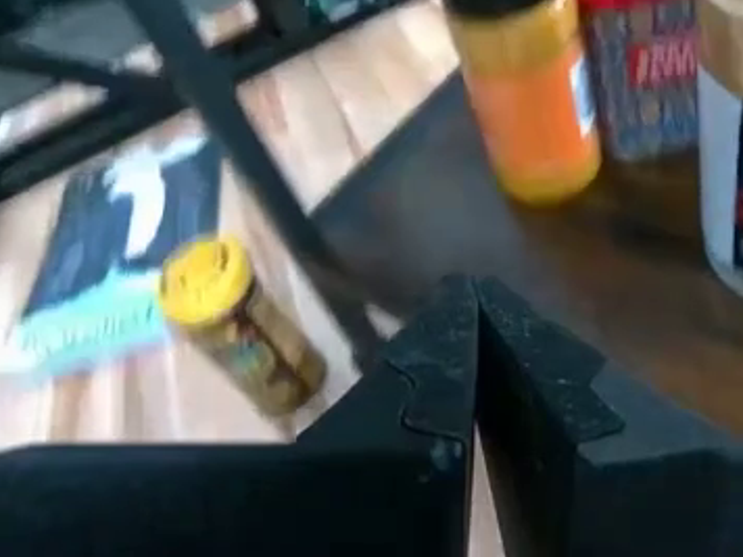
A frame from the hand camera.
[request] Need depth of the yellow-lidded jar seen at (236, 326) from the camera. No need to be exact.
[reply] 33 cm
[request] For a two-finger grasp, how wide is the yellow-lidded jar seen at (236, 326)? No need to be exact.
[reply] 4 cm
